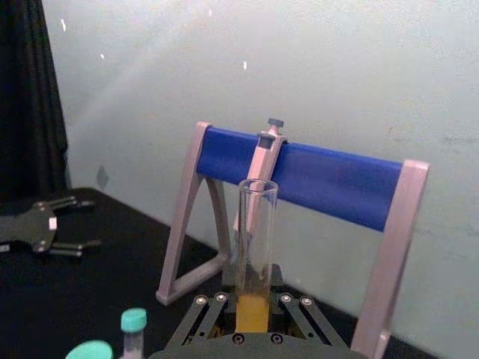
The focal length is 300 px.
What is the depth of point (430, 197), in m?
0.362
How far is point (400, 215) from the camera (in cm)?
26.9
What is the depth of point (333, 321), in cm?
44.1
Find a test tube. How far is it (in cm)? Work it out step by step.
Location: (133, 318)
Opposite edges: (123, 333), (143, 333)
Size in the image = 143 - 123 = 20 px
Actual size ~ 1.7 cm
Distance = focal length * actual size / size in the image = 300 * 1.7 / 20 = 25.5 cm
